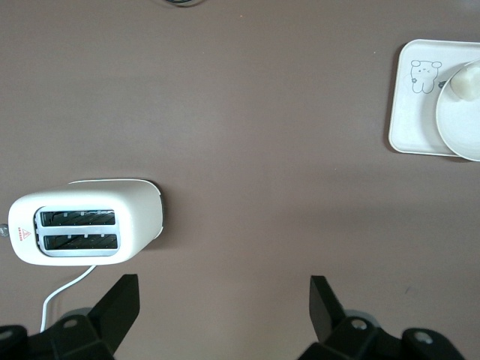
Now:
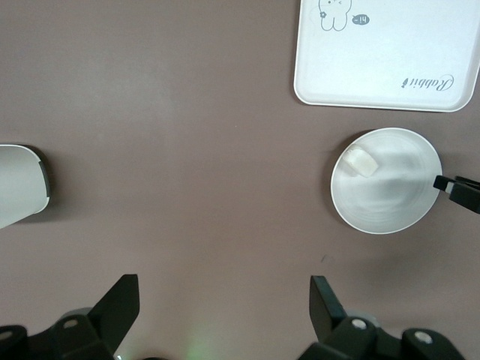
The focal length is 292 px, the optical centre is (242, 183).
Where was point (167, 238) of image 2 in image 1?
[265, 267]
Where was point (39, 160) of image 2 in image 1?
[159, 193]
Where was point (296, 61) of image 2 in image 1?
[391, 117]
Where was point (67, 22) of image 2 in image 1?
[200, 80]
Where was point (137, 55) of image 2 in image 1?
[255, 107]
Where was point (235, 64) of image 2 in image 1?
[339, 117]
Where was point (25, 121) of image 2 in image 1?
[150, 159]
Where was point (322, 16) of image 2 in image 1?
[414, 82]
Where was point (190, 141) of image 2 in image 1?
[294, 180]
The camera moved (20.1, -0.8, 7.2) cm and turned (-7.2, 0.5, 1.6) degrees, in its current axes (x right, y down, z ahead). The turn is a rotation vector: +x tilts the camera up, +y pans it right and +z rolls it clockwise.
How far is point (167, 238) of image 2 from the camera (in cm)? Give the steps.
Match in image 1: (265, 267)
Lens distortion: small
Without the rotation = (265, 267) rotated by (7.2, -0.5, -1.6) degrees = (264, 228)
Disparity in x = 264 − 167 = 97 px
Pixels from centre = 264 − 242 = 22 px
Depth = (focal length × move right − pixels from centre × move ahead) / disparity = (292 × 20.1 − 22 × 7.2) / 97 = (5869.2 − 158.4) / 97 = 5710.8 / 97 = 58.9 cm
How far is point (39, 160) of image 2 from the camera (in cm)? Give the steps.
Match in image 1: (159, 193)
Lens distortion: small
Without the rotation = (159, 193) rotated by (7.2, -0.5, -1.6) degrees = (156, 159)
Disparity in x = 156 − 39 = 117 px
Pixels from centre = 156 − 242 = -86 px
Depth = (focal length × move right − pixels from centre × move ahead) / disparity = (292 × 20.1 − (-86) × 7.2) / 117 = (5869.2 − (-619.2)) / 117 = 6488.4 / 117 = 55.5 cm
